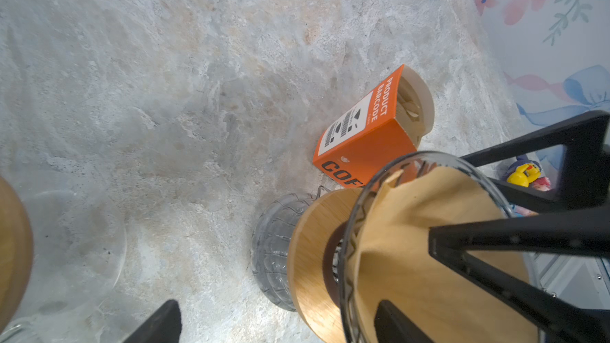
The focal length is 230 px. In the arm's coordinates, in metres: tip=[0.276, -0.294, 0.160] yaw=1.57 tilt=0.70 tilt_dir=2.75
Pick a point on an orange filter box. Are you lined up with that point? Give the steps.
Orange filter box: pixel (378, 131)
Where the gripper would land if it went straight down: (233, 259)
Gap right in the image ≈ 0.102 m
Gap up in the image ≈ 0.101 m
Image right, in the arm's axes = (cos(yaw), sin(yaw)) = (cos(1.57), sin(1.57)) = (0.001, 1.000)
Image up, in the arm's axes = (-sin(yaw), cos(yaw)) = (-1.000, 0.001)
Move = gap right × image right + gap up × image up = 0.102 × (0.001, 1.000) + 0.101 × (-1.000, 0.001) = (-0.101, 0.102) m
New position = tip + move = (0.276, -0.294) + (-0.101, 0.102) = (0.175, -0.192) m
Length of the move = √((-0.101)² + 0.102²) = 0.144 m
Lined up (within 0.02 m)? 0.144 ≥ 0.02, so no
